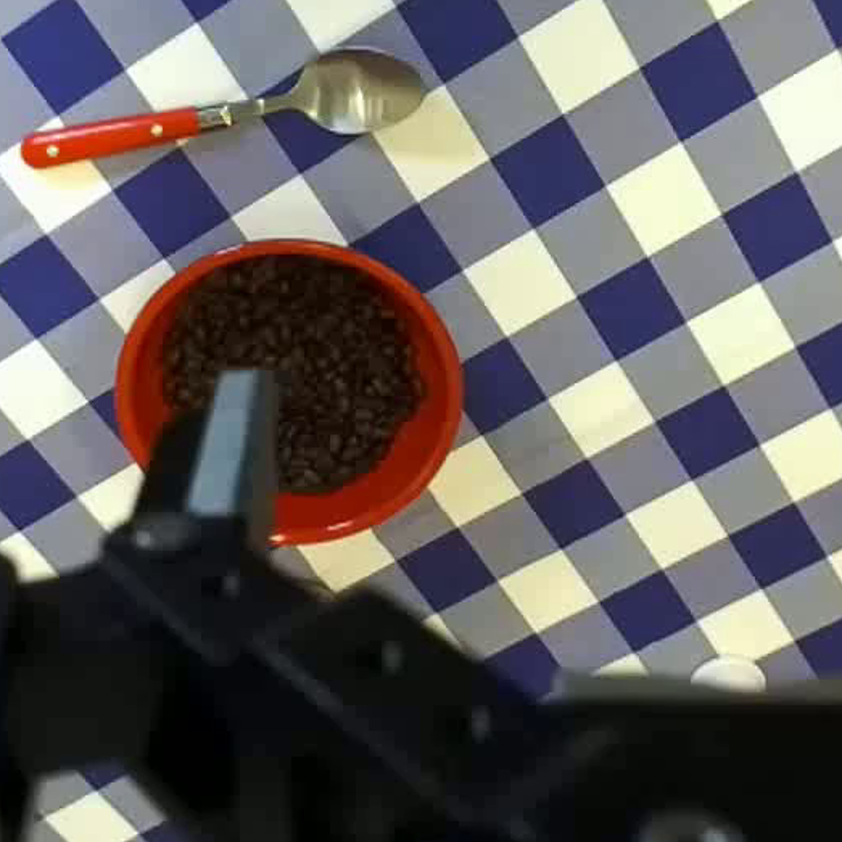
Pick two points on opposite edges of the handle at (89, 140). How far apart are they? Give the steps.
Physical size: about 8.5 cm
Edge pixels: (21, 154), (198, 118)
Size in the image = sqrt((198 - 21)^2 + (154 - 118)^2) = 181 px
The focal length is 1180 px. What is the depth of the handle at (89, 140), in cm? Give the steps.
Depth = focal length * physical size / size in the image = 1180 * 8.5 / 181 = 55.4 cm
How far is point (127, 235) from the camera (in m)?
0.58
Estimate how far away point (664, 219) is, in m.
0.58
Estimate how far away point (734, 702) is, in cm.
9.7
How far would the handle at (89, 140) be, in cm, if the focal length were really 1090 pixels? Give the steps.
Depth = focal length * physical size / size in the image = 1090 * 8.5 / 181 = 51.2 cm
